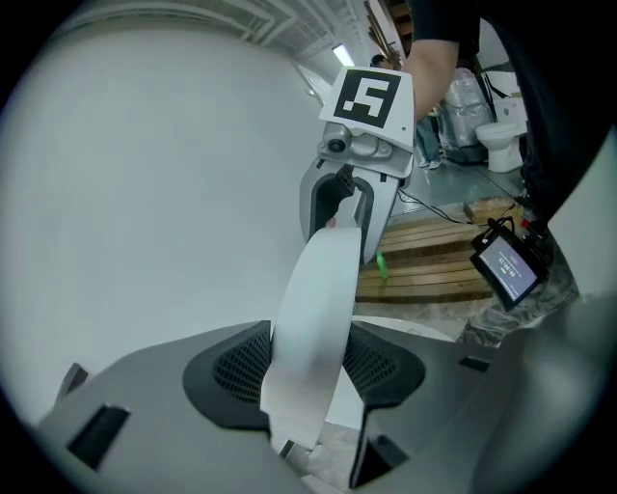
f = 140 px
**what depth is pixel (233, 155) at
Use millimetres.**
Pixel (233, 155) sits about 530 mm away.

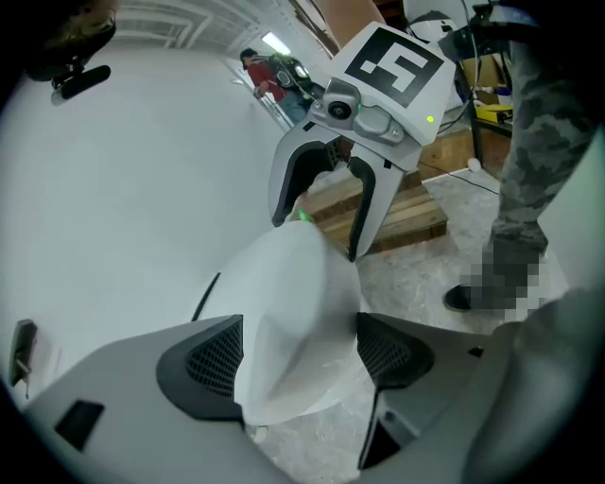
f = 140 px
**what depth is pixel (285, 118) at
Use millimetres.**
Pixel (285, 118) sits about 1754 mm away.

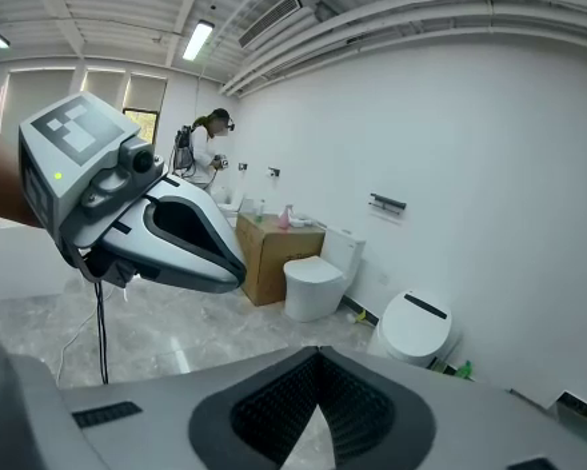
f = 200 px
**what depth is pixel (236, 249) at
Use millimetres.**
Pixel (236, 249) sits about 159 mm away.

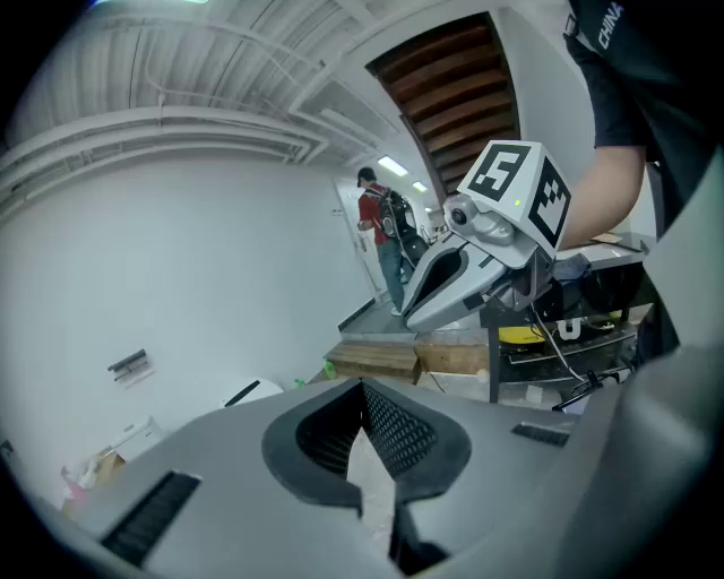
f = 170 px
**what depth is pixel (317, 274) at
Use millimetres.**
Pixel (317, 274) sits about 1957 mm away.

